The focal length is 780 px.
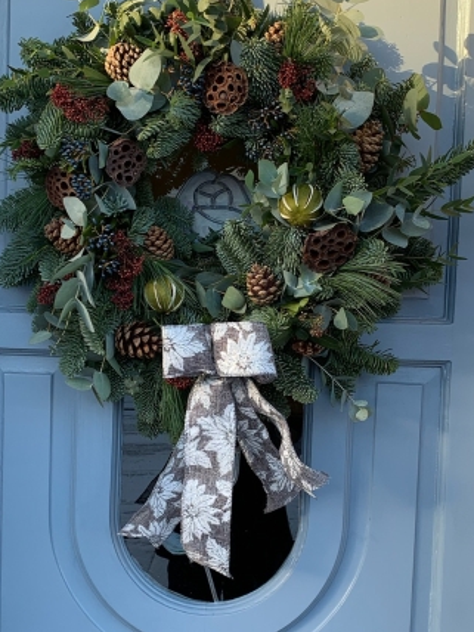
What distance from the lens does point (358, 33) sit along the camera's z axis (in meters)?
1.25

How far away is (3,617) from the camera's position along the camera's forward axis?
1388mm

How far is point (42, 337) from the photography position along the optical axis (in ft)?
4.19

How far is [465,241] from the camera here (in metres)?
1.38

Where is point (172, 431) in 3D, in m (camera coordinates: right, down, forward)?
(-0.11, 0.20, 1.31)

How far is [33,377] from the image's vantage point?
1.39 metres

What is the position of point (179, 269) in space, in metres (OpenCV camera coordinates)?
(-0.09, -0.08, 1.30)

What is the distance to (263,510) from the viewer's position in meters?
1.38

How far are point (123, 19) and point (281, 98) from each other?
10.6 inches

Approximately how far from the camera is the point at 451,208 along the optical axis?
4.15 feet

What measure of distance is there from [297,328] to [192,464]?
276 millimetres

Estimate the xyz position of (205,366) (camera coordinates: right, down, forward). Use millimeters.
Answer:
(-49, 81, 1230)

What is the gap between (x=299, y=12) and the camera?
3.95 feet

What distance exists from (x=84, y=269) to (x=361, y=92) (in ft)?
1.65

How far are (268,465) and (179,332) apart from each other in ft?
0.91

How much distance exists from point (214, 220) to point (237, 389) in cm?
30

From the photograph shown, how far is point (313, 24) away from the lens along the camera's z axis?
47.3 inches

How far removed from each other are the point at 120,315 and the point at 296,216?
1.06ft
